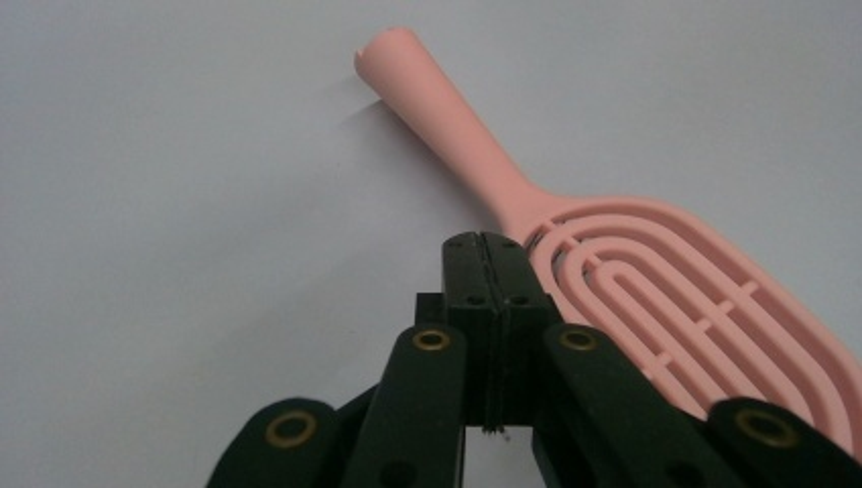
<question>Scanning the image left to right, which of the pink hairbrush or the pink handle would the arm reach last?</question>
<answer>the pink hairbrush</answer>
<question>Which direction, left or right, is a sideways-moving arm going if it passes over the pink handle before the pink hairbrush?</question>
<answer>right</answer>
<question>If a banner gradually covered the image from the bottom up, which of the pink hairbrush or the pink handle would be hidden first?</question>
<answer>the pink hairbrush</answer>
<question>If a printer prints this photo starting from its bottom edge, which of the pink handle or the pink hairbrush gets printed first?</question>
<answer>the pink hairbrush</answer>
